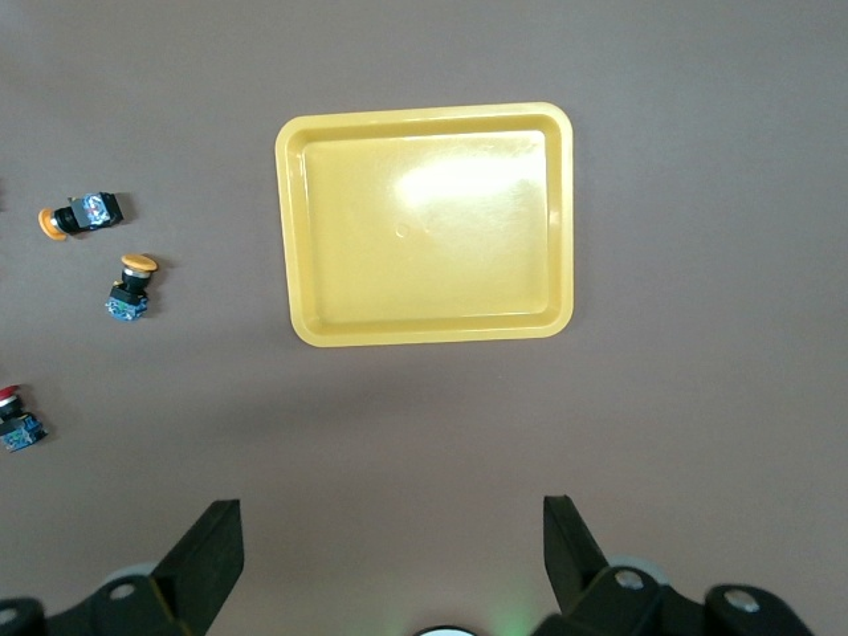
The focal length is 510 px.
Give your best guess for how wide the yellow tray is. Report lengths in centimeters.
33.0 centimeters

